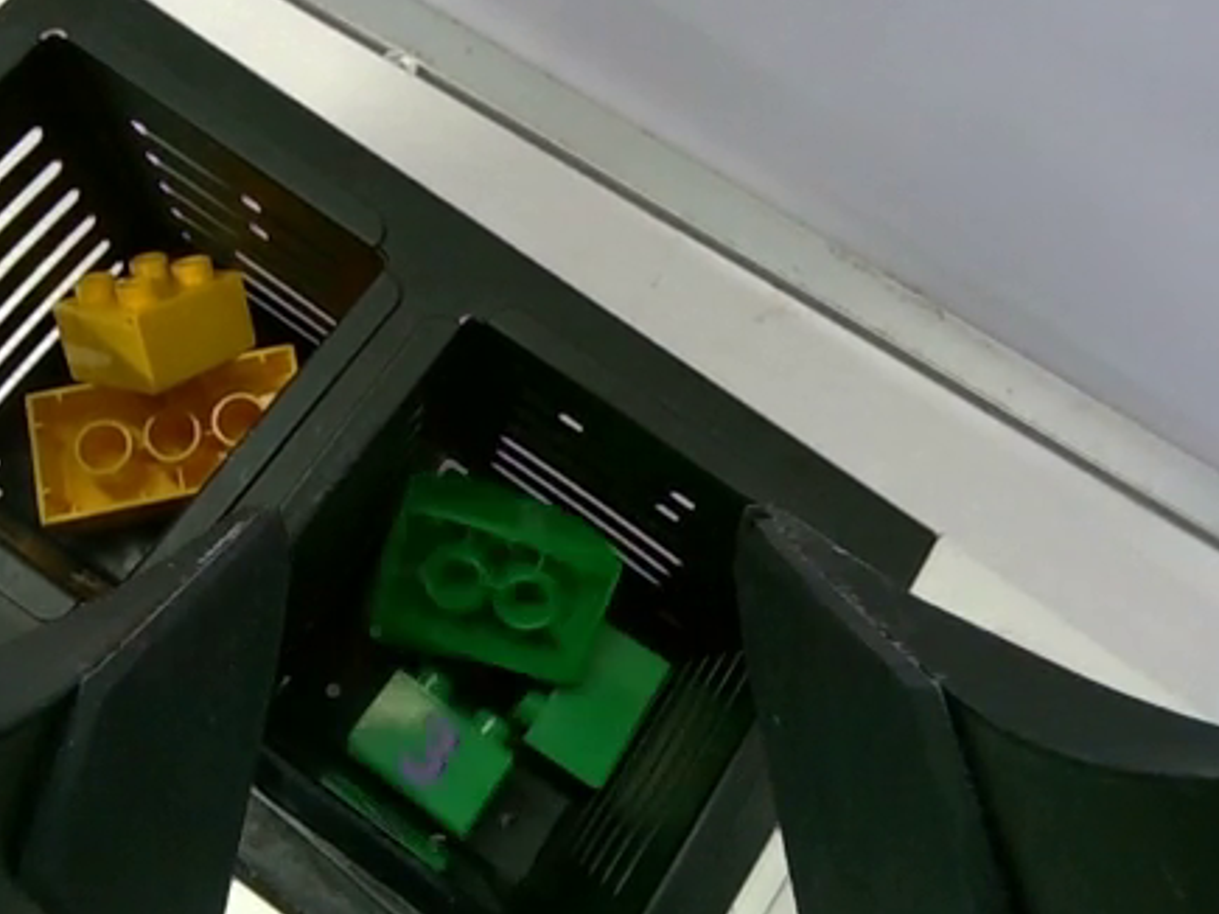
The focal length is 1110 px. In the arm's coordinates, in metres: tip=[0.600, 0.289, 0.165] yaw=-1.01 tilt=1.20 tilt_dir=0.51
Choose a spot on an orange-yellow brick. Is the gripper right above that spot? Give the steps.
Orange-yellow brick: at (169, 323)
Going straight down, the gripper lands at: (461, 616)
Error right in the picture: about -0.066 m
Error up in the picture: about 0.064 m
Picture right, in the arm's axes = (cos(yaw), sin(yaw)) = (cos(-1.01), sin(-1.01)) = (0.532, -0.847)
Picture up, in the arm's axes = (-sin(yaw), cos(yaw)) = (0.847, 0.532)
Move = error right * picture right + error up * picture up = -0.066 * (0.532, -0.847) + 0.064 * (0.847, 0.532) = (0.019, 0.090) m
New position = tip + move = (0.600, 0.289) + (0.019, 0.090) = (0.619, 0.379) m
Distance to move = sqrt(0.019^2 + 0.090^2) = 0.092 m
Lined up (within 0.02 m)? 0.092 >= 0.02, so no
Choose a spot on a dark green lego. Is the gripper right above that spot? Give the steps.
Dark green lego: at (494, 578)
Going straight down, the gripper lands at: (461, 616)
Error right in the picture: about 0.007 m
Error up in the picture: about 0.007 m
Picture right, in the arm's axes = (cos(yaw), sin(yaw)) = (cos(-1.01), sin(-1.01)) = (0.532, -0.847)
Picture up, in the arm's axes = (-sin(yaw), cos(yaw)) = (0.847, 0.532)
Move = error right * picture right + error up * picture up = 0.007 * (0.532, -0.847) + 0.007 * (0.847, 0.532) = (0.010, -0.002) m
New position = tip + move = (0.600, 0.289) + (0.010, -0.002) = (0.610, 0.287) m
Distance to move = sqrt(0.010^2 + (-0.002)^2) = 0.010 m
Lined up (within 0.02 m)? 0.010 < 0.02, so yes
